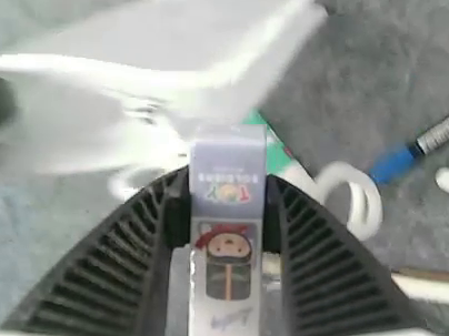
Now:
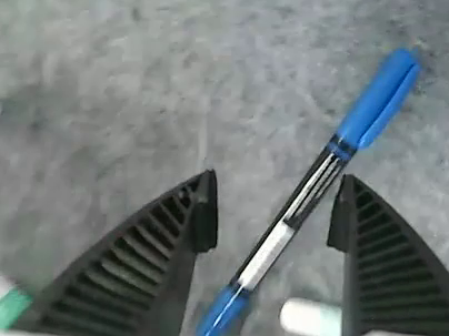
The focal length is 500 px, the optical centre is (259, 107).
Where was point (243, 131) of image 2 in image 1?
[445, 57]
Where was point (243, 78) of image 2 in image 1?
out of view
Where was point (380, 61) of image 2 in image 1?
out of view
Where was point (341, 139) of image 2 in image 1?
out of view
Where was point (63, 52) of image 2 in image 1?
out of view
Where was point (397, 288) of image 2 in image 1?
on the gripper
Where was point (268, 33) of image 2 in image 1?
out of view
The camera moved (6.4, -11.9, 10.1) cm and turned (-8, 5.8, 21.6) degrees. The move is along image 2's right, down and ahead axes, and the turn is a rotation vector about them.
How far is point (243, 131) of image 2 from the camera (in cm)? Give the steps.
Match in image 1: (445, 57)
Lens distortion: small
Without the rotation = (445, 57) rotated by (8, -5.8, -21.6) degrees = (351, -67)
Parallax in y = -67 - 131 = -198 px
Pixels from centre = -67 - 107 = -174 px
Depth = (focal length * move down - pixels from centre * move ahead) / parallax = (500 * (-11.9) - (-174) * 10.1) / (-198) = (-5950 - (-1757.4)) / (-198) = -4192.6 / (-198) = 21.2 cm
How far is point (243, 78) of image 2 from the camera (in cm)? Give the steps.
Match in image 1: out of view, so can't triangulate
Depth ≈ 21.4 cm
